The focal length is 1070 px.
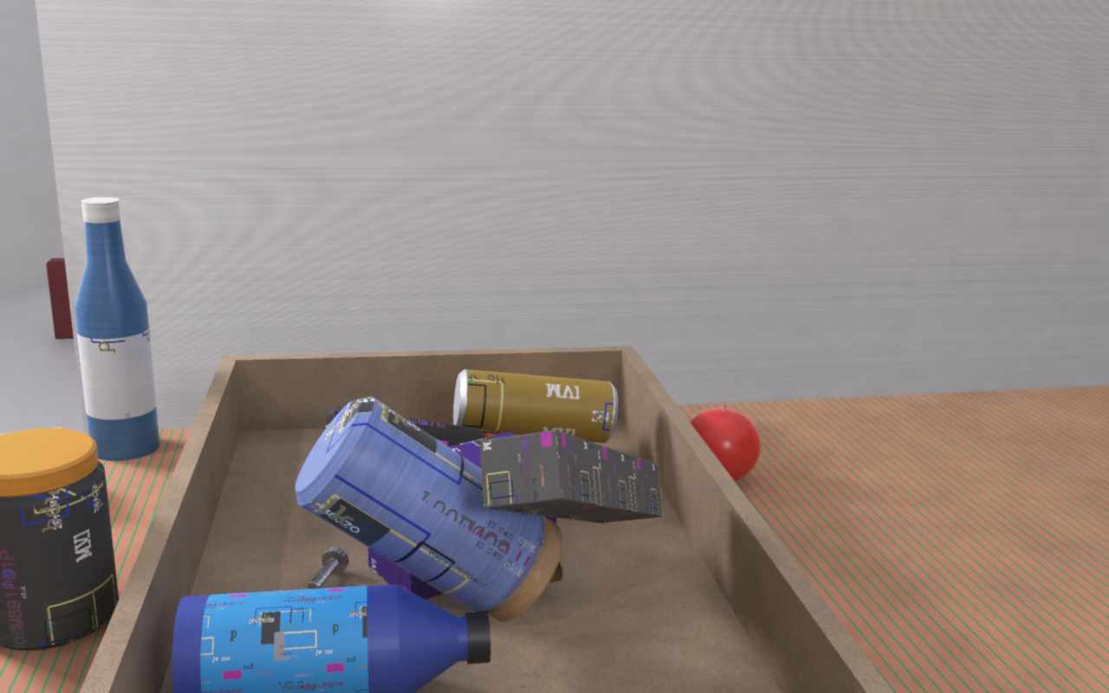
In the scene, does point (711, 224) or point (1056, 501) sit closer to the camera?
point (1056, 501)

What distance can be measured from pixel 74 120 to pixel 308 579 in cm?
76.7

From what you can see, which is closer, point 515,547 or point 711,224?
point 515,547

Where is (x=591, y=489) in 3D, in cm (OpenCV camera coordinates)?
(2.1, 8.3, 62.0)

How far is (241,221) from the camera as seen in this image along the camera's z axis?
4.400 feet

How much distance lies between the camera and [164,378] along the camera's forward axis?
138.2cm

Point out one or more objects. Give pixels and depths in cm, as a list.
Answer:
- box (567, 479): 58.7 cm

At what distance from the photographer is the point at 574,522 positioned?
2.846 feet

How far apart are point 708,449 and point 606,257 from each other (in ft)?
2.122

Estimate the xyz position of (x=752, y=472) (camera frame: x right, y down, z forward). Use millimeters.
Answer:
(181, 115, 979)

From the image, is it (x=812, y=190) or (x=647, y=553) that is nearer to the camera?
(x=647, y=553)

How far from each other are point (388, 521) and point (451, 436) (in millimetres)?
240

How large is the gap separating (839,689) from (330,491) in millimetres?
297

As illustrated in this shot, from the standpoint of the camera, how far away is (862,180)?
4.878 ft

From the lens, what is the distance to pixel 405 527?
61.3 centimetres

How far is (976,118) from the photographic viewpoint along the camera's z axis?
149.2 cm

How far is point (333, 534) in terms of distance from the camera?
32.95 inches

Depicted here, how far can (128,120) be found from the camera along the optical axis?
1.281 metres
